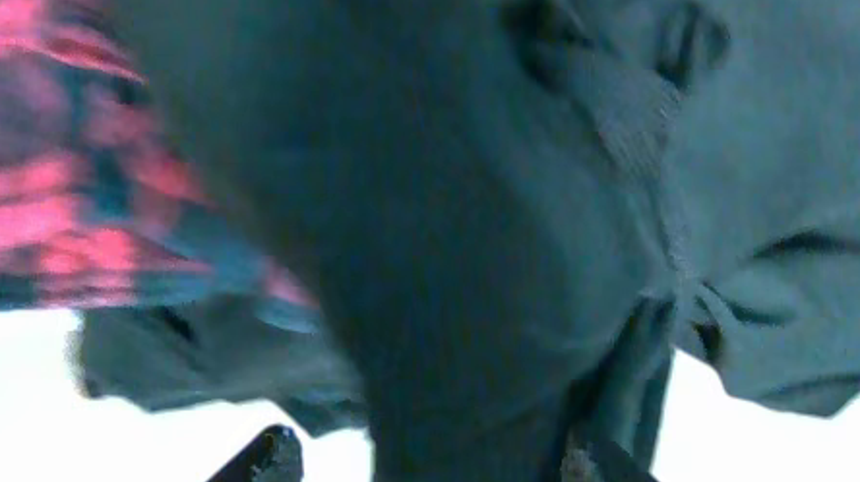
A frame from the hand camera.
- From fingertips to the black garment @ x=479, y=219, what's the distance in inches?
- 2.7 inches.
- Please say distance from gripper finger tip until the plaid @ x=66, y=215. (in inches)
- I estimate 5.0 inches.
